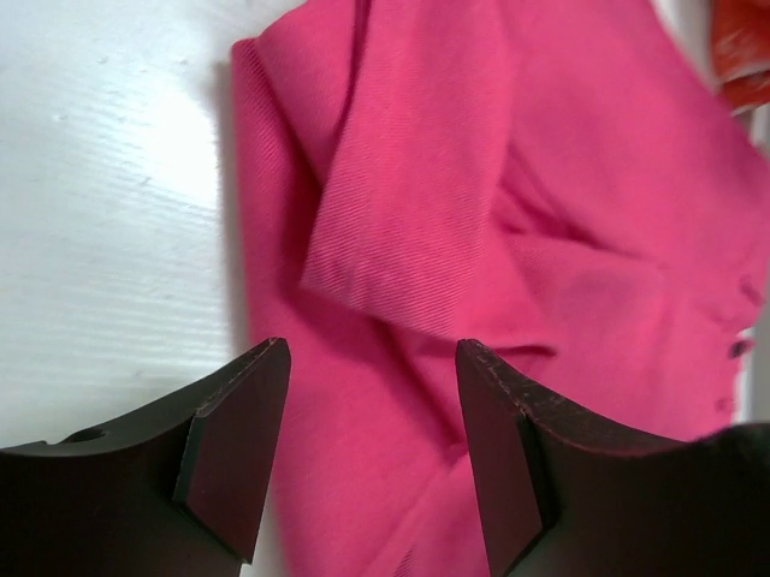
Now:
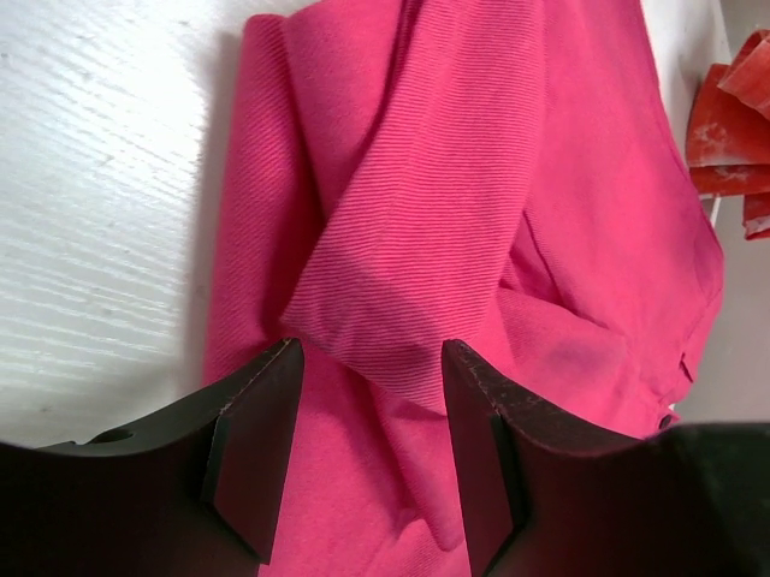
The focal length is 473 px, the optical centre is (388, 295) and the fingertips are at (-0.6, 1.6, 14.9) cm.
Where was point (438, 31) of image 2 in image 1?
[390, 18]
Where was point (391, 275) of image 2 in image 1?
[386, 228]
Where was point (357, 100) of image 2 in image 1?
[327, 90]
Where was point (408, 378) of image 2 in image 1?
[420, 313]
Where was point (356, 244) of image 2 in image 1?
[350, 206]
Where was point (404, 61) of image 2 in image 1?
[363, 50]
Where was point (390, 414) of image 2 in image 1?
[415, 351]
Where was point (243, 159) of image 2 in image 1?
[247, 159]
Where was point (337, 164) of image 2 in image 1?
[321, 145]
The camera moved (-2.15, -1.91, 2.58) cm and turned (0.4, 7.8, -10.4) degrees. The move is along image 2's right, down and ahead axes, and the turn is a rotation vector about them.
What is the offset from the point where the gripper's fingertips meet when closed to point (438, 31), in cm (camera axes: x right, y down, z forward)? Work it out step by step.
Same point in image 1: (390, 18)
Lens distortion: small
With the camera's turn undone = (390, 18) rotated by (-0.4, -7.8, 10.4) degrees = (376, 21)
Parallax in x = 376 − 438 = -62 px
Pixels from centre = 376 − 388 = -12 px
Depth = (focal length × move right − pixels from centre × move ahead) / parallax = (473 × (-2.15) − (-12) × 2.58) / (-62) = (-1016.95 − (-30.96)) / (-62) = -985.99 / (-62) = 15.9 cm
Right of the camera = (x − centre x) × depth / focal length = (438 − 388) × 15.9 / 473 = 1.7 cm
Down from the camera = (y − centre y) × depth / focal length = (31 − 295) × 15.9 / 473 = -8.9 cm
Offset = (right, down, depth) − fingertips = (1.7, -8.9, 15.9) − (-0.6, 1.6, 14.9) = (2.3, -10.5, 1.0) cm
Between the fingers? no
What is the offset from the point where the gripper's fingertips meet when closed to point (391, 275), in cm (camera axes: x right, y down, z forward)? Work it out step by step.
Same point in image 1: (386, 228)
Lens distortion: small
With the camera's turn undone = (386, 228) rotated by (-0.4, -7.8, 10.4) degrees = (334, 226)
Parallax in x = 334 − 391 = -57 px
Pixels from centre = 334 − 388 = -54 px
Depth = (focal length × move right − pixels from centre × move ahead) / parallax = (473 × (-2.15) − (-54) × 2.58) / (-57) = (-1016.95 − (-139.32)) / (-57) = -877.63 / (-57) = 15.4 cm
Right of the camera = (x − centre x) × depth / focal length = (391 − 388) × 15.4 / 473 = 0.1 cm
Down from the camera = (y − centre y) × depth / focal length = (275 − 295) × 15.4 / 473 = -0.7 cm
Offset = (right, down, depth) − fingertips = (0.1, -0.7, 15.4) − (-0.6, 1.6, 14.9) = (0.7, -2.3, 0.5) cm
Between the fingers? no
